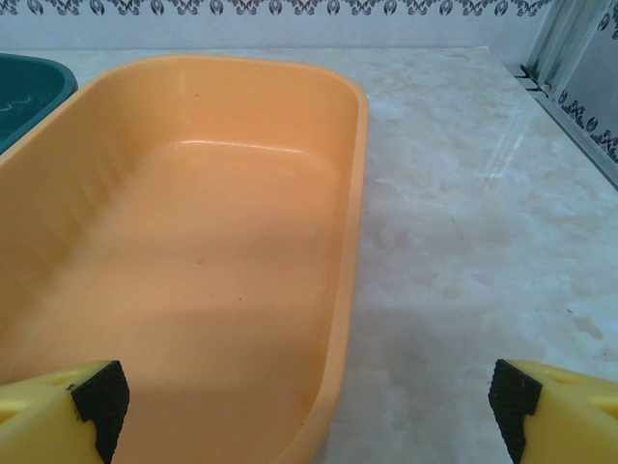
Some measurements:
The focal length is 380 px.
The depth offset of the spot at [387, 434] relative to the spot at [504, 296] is -1.9 inches.
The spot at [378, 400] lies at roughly 6.6 inches from the camera.
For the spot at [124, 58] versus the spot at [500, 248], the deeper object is the spot at [124, 58].
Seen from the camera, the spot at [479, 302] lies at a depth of 8.0 inches.
